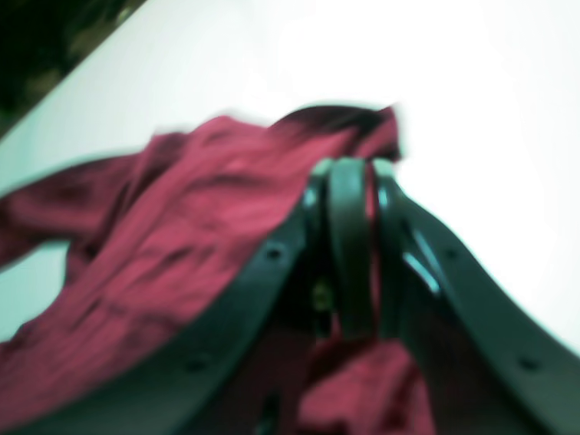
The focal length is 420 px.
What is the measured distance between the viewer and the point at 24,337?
319mm

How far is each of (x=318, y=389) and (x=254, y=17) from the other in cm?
39.6

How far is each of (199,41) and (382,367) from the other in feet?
1.351

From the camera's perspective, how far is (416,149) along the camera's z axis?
0.262 meters

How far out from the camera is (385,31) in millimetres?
347

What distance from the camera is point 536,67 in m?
0.253

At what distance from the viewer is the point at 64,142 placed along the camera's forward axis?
47.4cm

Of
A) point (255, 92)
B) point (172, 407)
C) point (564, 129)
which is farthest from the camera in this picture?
point (255, 92)

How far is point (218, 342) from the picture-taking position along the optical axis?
65 mm

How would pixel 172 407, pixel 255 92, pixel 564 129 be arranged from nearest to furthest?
pixel 172 407 → pixel 564 129 → pixel 255 92

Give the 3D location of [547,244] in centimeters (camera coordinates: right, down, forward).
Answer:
(12.9, 1.4, 19.3)

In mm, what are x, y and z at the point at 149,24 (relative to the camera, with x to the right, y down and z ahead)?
(-170, -240, 565)

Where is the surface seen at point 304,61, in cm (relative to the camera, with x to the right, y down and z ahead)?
(1.4, -13.6, 37.4)

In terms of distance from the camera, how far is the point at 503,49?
0.275 metres

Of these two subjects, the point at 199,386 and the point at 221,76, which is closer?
the point at 199,386

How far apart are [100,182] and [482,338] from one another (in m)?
0.387

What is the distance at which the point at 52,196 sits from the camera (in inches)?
16.08

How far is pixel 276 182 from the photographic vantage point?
0.911 ft

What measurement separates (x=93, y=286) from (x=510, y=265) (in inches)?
10.52

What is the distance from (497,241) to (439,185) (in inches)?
2.03

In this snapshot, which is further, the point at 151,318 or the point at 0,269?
the point at 0,269

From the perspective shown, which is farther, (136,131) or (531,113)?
(136,131)

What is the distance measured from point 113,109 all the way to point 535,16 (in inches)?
15.91
